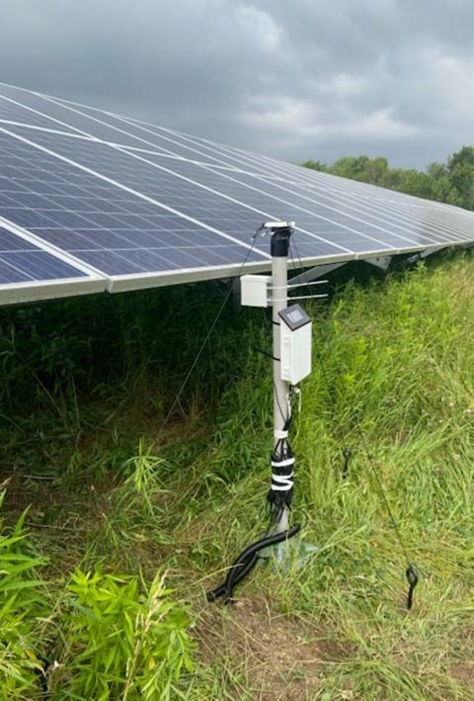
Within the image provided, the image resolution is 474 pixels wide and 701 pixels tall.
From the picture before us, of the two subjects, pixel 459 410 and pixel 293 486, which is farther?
pixel 459 410

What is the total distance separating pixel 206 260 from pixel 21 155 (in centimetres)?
197

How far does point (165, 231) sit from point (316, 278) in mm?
2901

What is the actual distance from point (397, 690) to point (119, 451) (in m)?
2.42

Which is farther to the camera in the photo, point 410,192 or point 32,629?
point 410,192

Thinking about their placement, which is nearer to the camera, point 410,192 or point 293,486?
point 293,486

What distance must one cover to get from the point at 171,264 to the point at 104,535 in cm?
160

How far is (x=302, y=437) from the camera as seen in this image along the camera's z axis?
155 inches

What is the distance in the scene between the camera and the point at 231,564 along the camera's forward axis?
3184 mm

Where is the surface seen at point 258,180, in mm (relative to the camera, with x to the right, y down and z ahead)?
(311, -2447, 8227)

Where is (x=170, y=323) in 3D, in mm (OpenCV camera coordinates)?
(-639, -263, 5512)

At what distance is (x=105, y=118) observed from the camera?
9367 millimetres

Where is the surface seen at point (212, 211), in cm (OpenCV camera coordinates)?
(-20, -116, 478)

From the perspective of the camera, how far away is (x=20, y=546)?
2.94 m

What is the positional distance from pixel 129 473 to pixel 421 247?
5539 millimetres

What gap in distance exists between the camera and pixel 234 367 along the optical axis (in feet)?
15.7

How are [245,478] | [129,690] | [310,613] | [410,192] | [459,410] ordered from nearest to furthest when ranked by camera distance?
1. [129,690]
2. [310,613]
3. [245,478]
4. [459,410]
5. [410,192]

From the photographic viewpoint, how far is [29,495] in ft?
12.3

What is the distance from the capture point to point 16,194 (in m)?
3.33

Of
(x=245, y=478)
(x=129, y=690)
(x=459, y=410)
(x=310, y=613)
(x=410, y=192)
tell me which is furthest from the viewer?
(x=410, y=192)

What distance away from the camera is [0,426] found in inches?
174

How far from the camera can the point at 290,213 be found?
6.24m

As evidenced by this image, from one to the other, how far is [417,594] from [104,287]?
2301 millimetres
